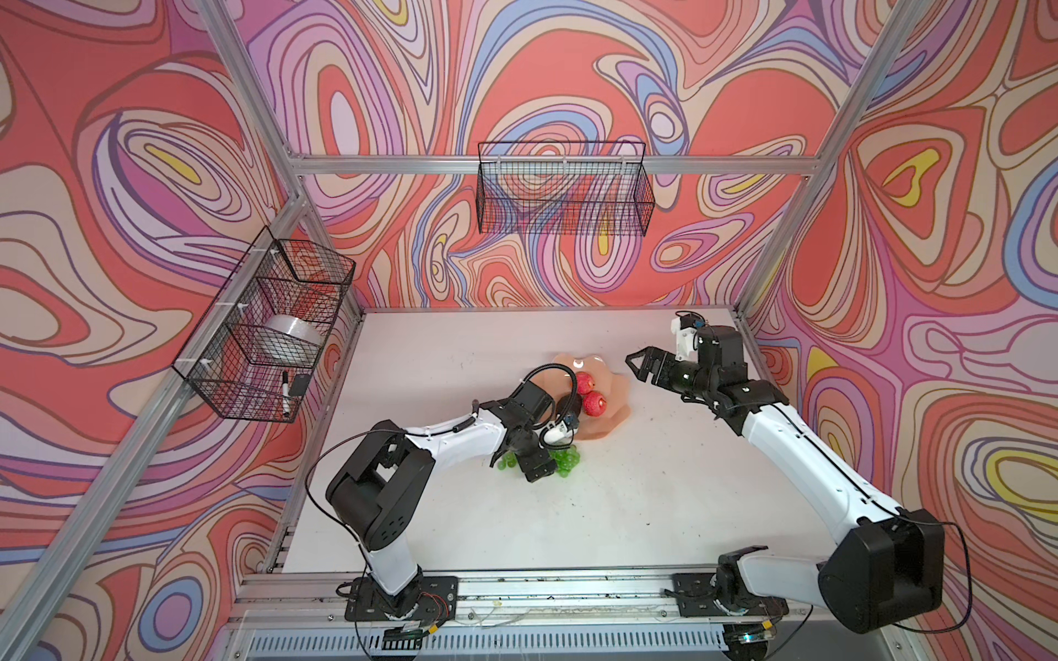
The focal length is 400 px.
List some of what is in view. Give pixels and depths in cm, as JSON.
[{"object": "silver tape roll", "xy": [307, 334], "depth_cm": 74.5}]
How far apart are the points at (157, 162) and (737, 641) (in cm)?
123.2
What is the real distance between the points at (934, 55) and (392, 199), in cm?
108.3
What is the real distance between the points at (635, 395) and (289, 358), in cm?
78.8
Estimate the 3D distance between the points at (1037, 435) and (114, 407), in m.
1.23
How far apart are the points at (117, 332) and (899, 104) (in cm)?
133.2
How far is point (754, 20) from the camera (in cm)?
75.2
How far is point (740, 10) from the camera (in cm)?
74.2
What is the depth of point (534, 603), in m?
0.75
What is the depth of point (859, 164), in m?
0.84
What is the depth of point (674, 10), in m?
0.75
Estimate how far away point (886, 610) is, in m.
0.41
